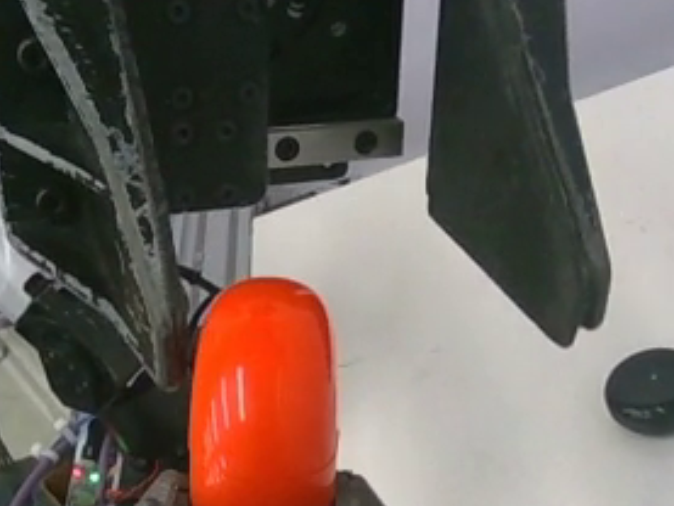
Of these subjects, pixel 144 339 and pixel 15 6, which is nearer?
pixel 144 339

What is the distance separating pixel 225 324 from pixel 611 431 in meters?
0.381

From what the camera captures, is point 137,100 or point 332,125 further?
point 332,125

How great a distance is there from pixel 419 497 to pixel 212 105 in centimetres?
32.0

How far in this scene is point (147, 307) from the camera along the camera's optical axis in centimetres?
14.5

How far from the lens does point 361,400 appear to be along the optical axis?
21.85 inches

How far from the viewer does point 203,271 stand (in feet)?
2.388

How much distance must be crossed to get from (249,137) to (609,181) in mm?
458

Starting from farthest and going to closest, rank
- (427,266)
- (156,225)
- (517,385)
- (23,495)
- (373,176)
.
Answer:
1. (373,176)
2. (427,266)
3. (23,495)
4. (517,385)
5. (156,225)

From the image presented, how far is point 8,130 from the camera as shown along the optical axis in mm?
191

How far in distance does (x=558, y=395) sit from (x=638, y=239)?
12.6 cm

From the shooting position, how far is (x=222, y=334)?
12.9 cm

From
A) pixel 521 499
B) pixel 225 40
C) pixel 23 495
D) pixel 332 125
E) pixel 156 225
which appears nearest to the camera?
pixel 156 225

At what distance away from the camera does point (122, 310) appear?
167 mm

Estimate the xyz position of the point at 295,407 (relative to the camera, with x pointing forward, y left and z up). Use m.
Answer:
(0.122, 0.005, -0.020)

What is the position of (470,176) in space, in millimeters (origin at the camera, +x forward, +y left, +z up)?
(200, -27, 15)

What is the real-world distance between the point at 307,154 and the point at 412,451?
0.311 metres

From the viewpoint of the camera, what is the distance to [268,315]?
0.130 meters

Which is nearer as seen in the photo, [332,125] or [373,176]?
[332,125]

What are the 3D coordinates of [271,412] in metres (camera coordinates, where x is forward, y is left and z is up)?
(0.121, 0.009, -0.021)

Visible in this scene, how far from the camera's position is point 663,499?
430 mm

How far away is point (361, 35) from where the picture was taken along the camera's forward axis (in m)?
0.230

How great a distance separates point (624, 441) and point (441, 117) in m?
0.304
